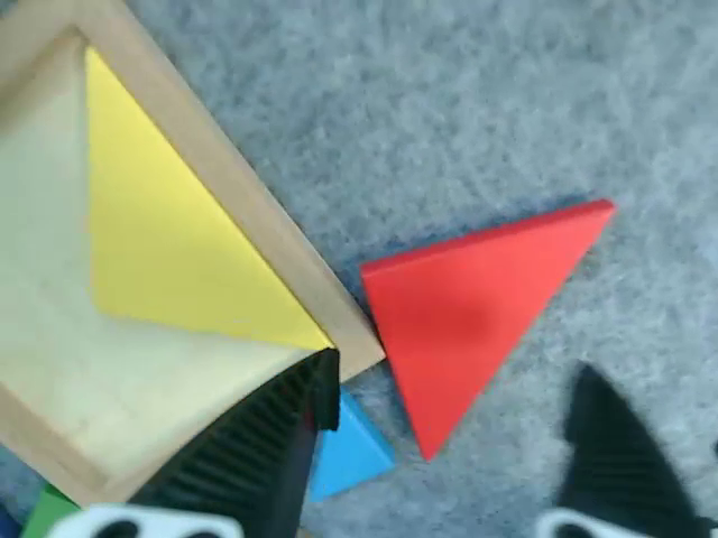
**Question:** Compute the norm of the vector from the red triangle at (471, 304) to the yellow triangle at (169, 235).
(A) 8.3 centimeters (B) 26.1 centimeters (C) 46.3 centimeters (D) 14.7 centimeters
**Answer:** (A)

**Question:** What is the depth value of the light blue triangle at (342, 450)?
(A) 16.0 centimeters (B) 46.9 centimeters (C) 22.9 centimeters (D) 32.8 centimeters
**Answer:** (A)

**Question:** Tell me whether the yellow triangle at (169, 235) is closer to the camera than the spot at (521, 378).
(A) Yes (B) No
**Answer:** (A)

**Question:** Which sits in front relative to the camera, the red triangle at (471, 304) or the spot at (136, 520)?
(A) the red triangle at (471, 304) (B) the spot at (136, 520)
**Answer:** (B)

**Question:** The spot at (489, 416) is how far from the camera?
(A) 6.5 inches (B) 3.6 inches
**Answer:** (A)

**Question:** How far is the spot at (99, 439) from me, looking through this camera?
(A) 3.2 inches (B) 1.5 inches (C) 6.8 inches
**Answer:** (C)

